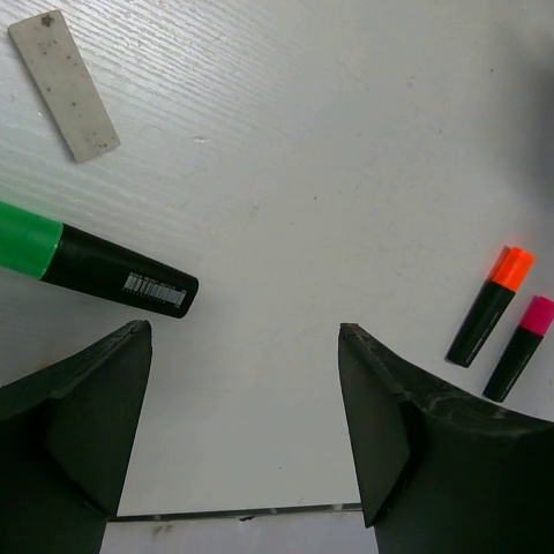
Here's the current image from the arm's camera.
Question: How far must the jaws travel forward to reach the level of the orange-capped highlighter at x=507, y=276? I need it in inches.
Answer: 5.8

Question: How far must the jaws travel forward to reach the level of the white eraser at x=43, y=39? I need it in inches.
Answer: 3.8

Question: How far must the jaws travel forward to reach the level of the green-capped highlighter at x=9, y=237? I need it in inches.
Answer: 1.9

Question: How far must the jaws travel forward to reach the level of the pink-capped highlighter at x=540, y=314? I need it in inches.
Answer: 6.0

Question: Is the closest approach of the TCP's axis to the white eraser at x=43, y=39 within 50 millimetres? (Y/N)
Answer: N

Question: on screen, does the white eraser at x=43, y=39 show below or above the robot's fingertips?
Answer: above

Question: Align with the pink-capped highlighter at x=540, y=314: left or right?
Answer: right

